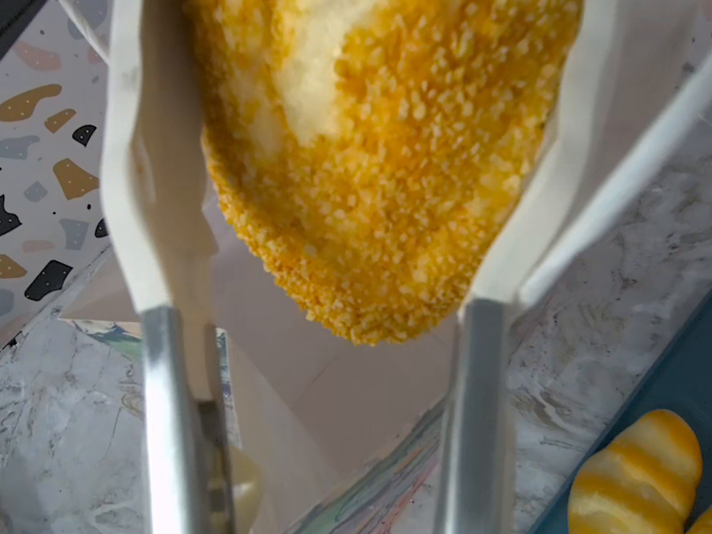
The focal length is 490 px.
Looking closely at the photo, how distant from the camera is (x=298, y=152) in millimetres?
99

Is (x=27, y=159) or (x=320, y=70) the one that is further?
(x=27, y=159)

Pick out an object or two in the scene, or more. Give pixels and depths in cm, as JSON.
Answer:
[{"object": "loaf", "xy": [368, 103], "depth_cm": 9.1}]

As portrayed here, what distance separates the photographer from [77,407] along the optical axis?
468 millimetres

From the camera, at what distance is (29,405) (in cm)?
48.3

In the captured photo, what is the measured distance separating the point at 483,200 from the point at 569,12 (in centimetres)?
3.3

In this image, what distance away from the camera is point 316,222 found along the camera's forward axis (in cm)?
10.6

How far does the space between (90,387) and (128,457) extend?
0.292ft

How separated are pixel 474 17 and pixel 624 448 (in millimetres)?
318

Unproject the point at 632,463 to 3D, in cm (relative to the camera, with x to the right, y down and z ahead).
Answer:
(17.0, 11.3, 31.4)

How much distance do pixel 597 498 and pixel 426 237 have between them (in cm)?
27.8

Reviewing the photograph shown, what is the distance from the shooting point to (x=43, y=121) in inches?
20.04

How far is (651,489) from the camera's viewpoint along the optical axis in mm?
303

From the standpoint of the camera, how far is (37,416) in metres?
0.475

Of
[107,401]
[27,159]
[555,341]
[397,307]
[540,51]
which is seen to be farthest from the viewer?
[27,159]

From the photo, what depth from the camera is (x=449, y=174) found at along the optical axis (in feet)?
0.317

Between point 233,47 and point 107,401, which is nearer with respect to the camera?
point 233,47

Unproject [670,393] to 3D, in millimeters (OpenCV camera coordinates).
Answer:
(216, 82, 352)
